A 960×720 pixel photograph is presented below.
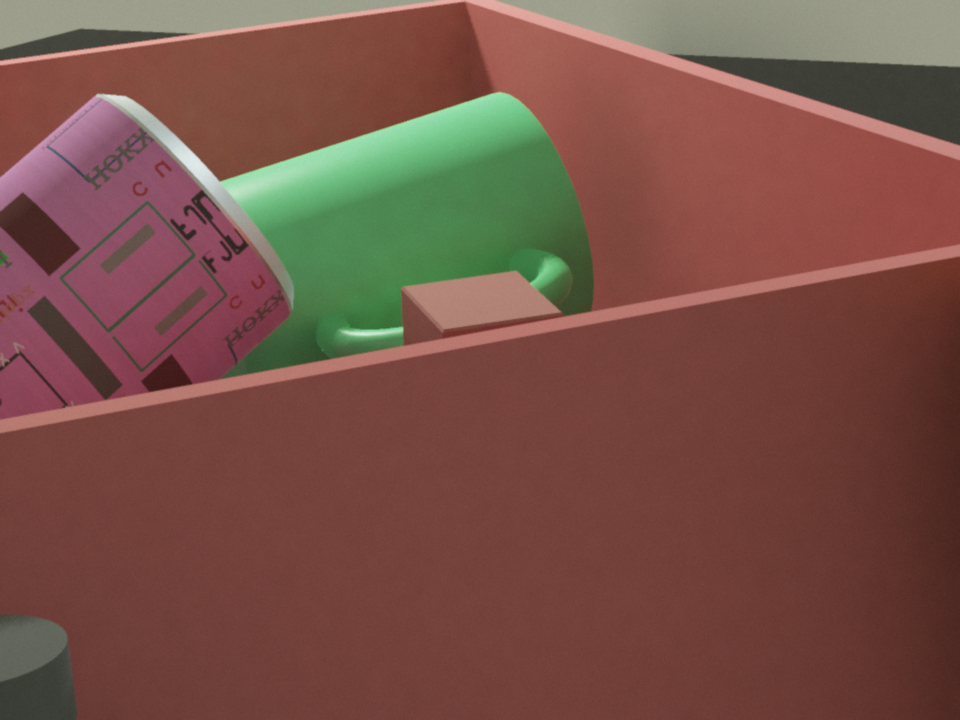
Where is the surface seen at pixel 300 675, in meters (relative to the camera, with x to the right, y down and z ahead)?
(-0.034, 0.059, 0.489)

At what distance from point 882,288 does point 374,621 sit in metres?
0.120

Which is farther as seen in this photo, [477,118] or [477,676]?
[477,118]

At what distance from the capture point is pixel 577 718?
51.3 cm

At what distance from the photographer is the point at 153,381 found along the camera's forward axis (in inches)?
24.99

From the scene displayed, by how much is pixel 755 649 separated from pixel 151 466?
0.436ft

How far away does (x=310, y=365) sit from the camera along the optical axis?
0.482m

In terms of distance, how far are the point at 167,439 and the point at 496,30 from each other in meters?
0.420

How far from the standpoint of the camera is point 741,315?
1.656 ft

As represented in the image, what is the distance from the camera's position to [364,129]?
88.6 centimetres

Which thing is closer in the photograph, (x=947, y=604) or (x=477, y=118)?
(x=947, y=604)

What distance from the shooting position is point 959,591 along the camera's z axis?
53.9cm

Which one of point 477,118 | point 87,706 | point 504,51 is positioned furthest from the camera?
point 504,51

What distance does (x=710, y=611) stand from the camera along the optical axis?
51.8 centimetres

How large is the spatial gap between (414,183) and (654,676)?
25.5 centimetres

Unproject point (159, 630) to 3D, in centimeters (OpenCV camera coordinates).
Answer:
(-5.8, 4.9, 47.6)

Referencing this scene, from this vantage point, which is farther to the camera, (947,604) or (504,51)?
(504,51)

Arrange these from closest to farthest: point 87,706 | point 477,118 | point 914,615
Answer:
point 87,706 → point 914,615 → point 477,118

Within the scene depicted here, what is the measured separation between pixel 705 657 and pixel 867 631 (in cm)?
3.7

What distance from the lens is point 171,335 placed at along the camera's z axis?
2.072 feet

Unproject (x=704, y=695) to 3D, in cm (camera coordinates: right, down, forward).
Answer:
(4.5, 6.7, 52.3)

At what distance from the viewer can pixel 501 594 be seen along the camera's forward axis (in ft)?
1.641
